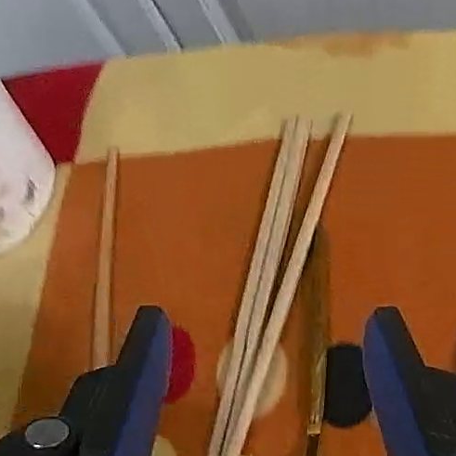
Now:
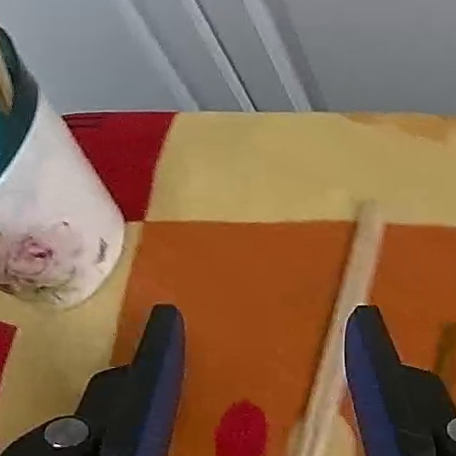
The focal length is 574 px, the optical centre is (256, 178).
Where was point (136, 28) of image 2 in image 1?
[77, 0]
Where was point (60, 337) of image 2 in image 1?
out of view
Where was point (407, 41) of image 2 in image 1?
out of view
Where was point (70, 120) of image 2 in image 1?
[6, 81]
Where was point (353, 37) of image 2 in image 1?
out of view
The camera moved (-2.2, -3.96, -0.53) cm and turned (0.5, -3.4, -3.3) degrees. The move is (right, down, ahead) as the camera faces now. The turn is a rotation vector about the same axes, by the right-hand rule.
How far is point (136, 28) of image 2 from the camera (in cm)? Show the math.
In image 1: (77, 0)
Lens distortion: too large to triangulate
Estimated depth: about 68.5 cm
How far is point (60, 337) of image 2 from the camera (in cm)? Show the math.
In image 1: out of view, so can't triangulate
Estimated depth: about 32.9 cm
